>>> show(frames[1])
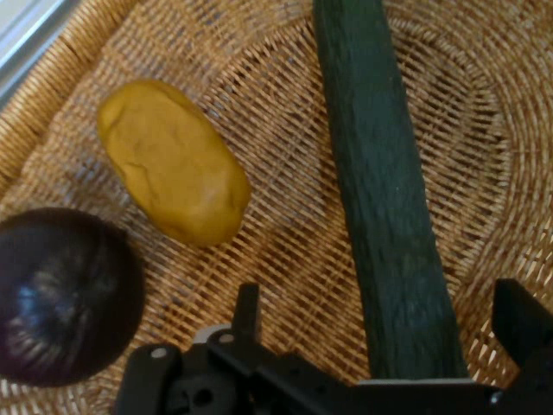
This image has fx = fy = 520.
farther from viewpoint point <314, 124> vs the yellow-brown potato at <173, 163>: Point <314, 124>
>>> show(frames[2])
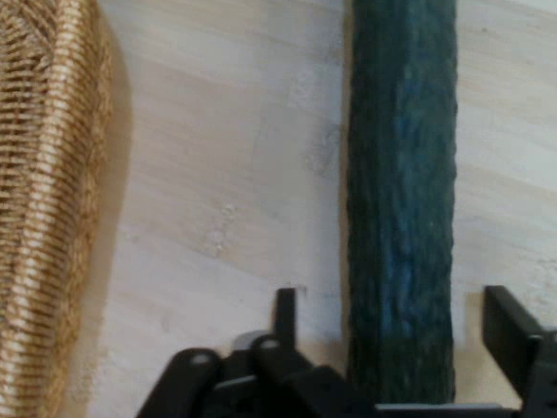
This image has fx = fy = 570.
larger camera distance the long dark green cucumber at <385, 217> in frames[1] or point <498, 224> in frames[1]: Point <498, 224> in frames[1]
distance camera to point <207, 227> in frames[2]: 0.23 m
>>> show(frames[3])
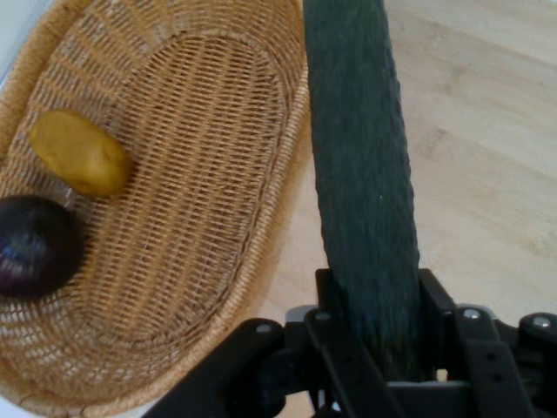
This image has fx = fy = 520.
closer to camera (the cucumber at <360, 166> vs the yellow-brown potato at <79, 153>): The cucumber
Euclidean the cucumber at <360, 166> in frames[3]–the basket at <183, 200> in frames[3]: 0.29 m
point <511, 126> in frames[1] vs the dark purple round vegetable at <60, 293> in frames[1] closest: The dark purple round vegetable at <60, 293> in frames[1]
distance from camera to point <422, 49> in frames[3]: 0.39 m
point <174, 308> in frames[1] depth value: 0.28 m
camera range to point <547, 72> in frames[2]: 0.23 m
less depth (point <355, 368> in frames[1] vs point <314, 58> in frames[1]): Point <355, 368> in frames[1]
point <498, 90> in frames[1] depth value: 0.28 m
